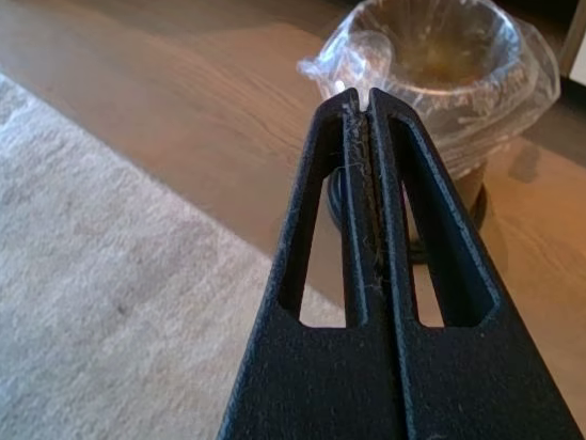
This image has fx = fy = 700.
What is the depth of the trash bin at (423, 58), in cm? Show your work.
Physical span ≈ 24.7 cm
Opposite edges: (358, 4), (517, 136)
Span in the image = √((517 - 358)² + (136 - 4)²) = 207 px
Depth = focal length × physical span / span in the image = 700 × 24.7 / 207 = 83.5 cm
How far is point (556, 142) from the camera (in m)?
1.12
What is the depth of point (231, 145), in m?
1.12
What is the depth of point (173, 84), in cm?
122.7
